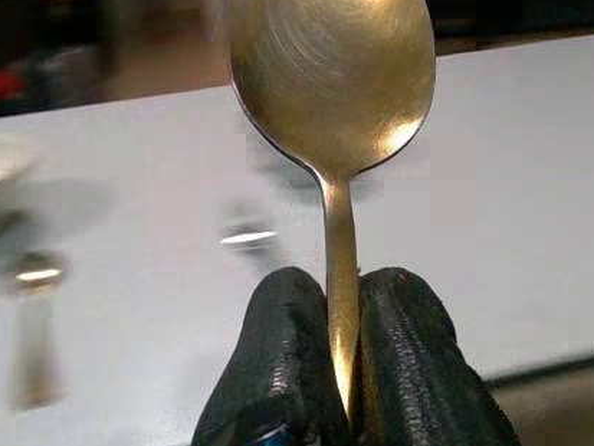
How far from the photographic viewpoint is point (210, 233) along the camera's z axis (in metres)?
0.471

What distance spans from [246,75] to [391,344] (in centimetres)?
6.9

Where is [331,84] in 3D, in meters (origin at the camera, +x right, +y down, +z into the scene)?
(0.007, -0.029, 0.122)

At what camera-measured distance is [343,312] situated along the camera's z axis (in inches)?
3.57

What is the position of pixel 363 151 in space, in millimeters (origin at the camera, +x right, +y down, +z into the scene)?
(14, -15, 122)

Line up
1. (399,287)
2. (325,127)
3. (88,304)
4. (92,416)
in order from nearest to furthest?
1. (399,287)
2. (325,127)
3. (92,416)
4. (88,304)

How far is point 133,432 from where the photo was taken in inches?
11.72

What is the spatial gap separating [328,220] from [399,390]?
5.1 centimetres

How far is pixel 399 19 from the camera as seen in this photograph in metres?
0.124

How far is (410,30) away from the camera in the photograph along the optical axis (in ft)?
0.409

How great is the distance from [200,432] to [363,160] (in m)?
0.072

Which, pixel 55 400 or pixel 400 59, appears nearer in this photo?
pixel 400 59

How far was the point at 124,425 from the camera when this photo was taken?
30.2 cm

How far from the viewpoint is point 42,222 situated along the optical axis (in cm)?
51.3

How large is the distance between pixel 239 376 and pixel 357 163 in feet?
0.211

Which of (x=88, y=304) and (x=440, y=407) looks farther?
(x=88, y=304)

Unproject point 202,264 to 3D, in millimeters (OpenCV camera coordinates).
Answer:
(-71, 31, 434)

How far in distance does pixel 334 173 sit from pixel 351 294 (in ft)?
0.109

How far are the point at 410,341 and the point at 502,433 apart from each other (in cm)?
1.6

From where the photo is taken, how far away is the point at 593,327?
341 mm

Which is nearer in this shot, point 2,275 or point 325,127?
point 325,127

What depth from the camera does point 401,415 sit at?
6.3cm

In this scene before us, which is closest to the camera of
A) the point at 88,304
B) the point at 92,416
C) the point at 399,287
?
the point at 399,287
